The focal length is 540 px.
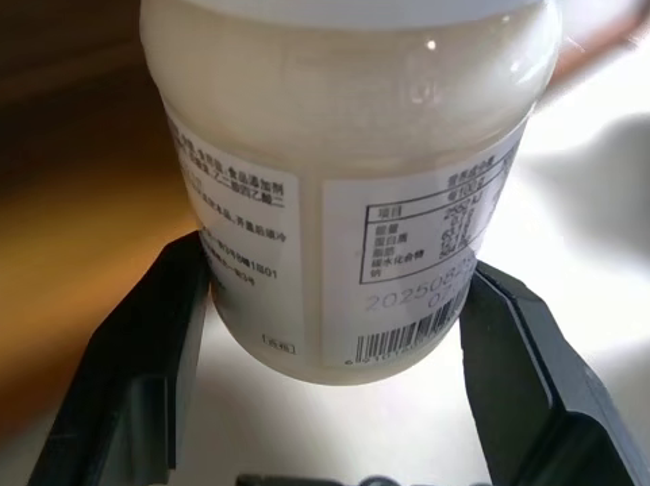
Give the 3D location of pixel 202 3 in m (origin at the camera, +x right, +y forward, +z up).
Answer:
(-0.013, 0.053, 0.025)

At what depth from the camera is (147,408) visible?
0.238 feet

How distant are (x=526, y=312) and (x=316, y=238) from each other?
0.041 meters

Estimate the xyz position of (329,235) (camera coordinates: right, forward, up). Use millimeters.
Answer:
(0, 68, 1)

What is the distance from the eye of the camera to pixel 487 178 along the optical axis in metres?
0.068

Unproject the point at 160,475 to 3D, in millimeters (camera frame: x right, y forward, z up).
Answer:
(-24, 79, -34)

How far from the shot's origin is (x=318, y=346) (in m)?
0.087

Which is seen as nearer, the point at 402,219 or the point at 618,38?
the point at 402,219

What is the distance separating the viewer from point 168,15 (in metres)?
0.059

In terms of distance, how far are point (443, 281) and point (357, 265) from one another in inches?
0.63

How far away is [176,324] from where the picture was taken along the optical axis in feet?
0.260

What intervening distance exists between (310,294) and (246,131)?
0.090 ft

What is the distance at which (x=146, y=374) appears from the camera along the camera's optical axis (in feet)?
0.231

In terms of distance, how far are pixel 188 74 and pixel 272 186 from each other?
0.053 feet

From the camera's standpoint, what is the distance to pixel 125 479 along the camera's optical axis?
6.8cm

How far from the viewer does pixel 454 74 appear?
0.056 metres

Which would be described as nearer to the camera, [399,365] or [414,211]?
[414,211]

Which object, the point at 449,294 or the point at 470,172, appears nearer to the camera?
the point at 470,172

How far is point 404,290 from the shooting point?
0.077m

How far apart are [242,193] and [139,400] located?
0.031 metres

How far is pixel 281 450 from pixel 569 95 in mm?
216

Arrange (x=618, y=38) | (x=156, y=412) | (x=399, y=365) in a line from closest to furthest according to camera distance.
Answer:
(x=156, y=412)
(x=399, y=365)
(x=618, y=38)

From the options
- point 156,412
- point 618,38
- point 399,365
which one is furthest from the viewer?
point 618,38
